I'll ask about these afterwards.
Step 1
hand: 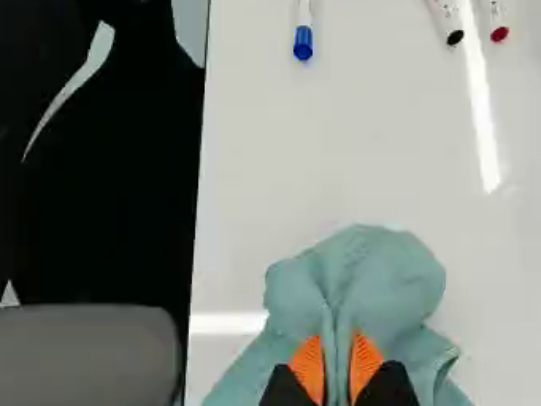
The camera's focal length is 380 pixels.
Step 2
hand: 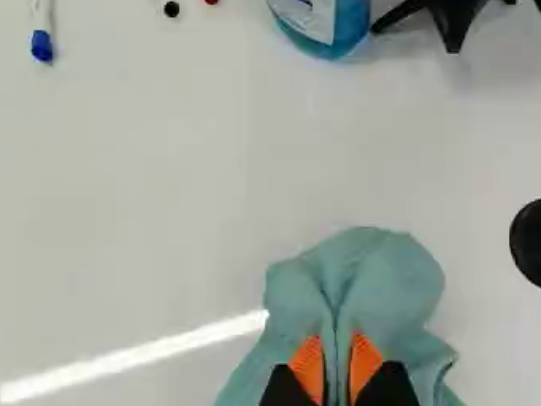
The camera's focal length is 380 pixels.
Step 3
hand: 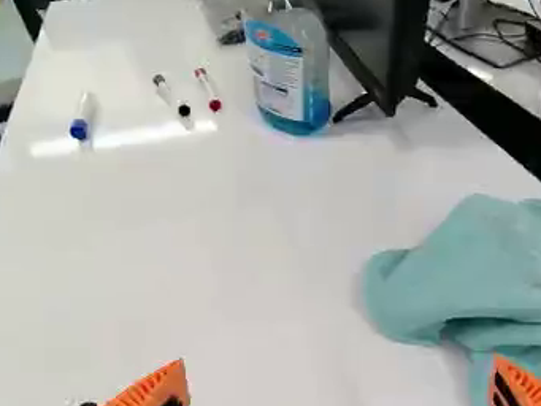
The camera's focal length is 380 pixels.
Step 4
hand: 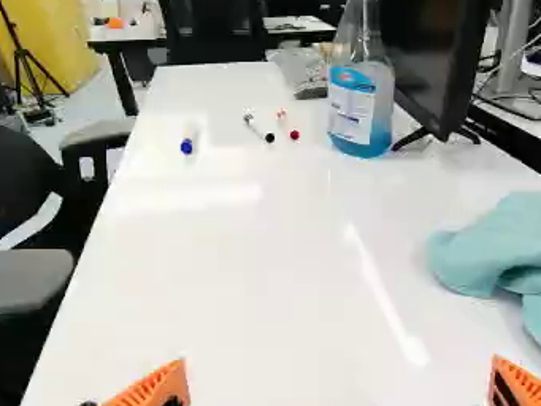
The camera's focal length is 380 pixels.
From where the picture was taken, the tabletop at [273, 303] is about 13.0 inches away.
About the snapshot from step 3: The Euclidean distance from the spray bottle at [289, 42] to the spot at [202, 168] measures 6.7 inches.
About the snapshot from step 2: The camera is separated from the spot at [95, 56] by 18.0 inches.
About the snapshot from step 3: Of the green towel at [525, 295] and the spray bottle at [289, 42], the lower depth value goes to the green towel.
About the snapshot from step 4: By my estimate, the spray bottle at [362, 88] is 22.3 inches from the camera.
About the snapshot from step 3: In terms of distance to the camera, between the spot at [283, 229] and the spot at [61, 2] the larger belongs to the spot at [61, 2].
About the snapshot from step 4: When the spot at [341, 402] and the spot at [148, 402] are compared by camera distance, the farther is the spot at [341, 402].
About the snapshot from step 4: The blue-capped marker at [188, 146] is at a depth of 26.2 inches.
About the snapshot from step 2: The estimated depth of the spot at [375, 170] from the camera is 13.8 inches.
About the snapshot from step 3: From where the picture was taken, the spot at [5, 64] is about 124.5 inches away.
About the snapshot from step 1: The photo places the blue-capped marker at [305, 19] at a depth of 16.3 inches.
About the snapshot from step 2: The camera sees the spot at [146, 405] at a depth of 11.4 inches.
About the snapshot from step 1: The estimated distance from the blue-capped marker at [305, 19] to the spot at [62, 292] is 17.5 inches.
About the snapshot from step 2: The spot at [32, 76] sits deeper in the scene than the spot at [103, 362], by 5.7 inches.
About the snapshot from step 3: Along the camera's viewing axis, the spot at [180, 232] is 15.8 inches out.
